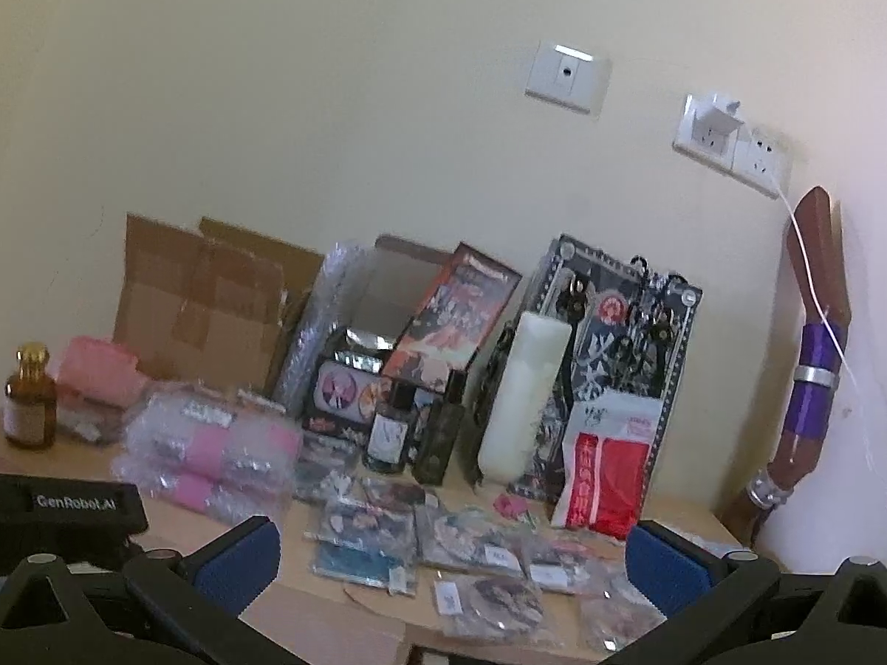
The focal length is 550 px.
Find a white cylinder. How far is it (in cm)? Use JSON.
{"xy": [524, 393], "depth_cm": 56.8}
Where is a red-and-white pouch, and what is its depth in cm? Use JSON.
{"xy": [609, 471], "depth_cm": 56.8}
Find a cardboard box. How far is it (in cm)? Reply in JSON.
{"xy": [213, 305], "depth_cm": 58.8}
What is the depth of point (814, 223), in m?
0.609
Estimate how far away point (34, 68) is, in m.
0.561
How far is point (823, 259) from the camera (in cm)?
59.9
